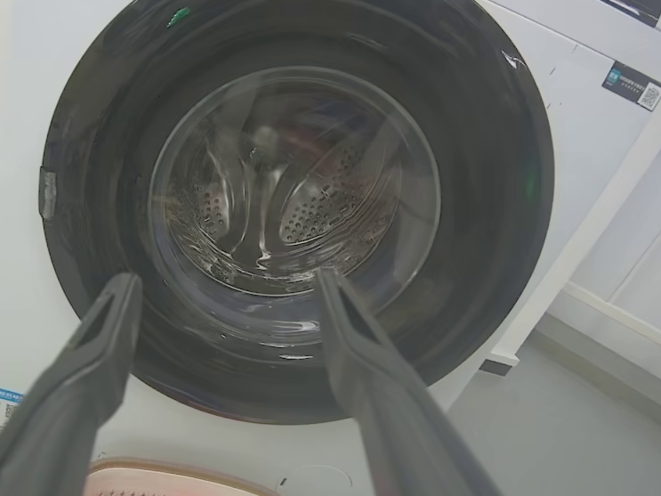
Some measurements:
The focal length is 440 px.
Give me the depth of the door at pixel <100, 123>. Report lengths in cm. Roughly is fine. About 36 centimeters
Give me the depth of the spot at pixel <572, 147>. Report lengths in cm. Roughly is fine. About 49 centimeters
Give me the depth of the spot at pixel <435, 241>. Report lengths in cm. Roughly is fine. About 48 centimeters
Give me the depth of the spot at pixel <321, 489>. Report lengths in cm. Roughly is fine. About 67 centimeters
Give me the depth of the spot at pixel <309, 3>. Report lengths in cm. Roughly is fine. About 35 centimeters
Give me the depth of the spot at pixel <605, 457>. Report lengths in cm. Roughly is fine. About 128 centimeters
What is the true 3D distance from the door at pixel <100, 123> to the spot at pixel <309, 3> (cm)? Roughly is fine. About 21 centimeters
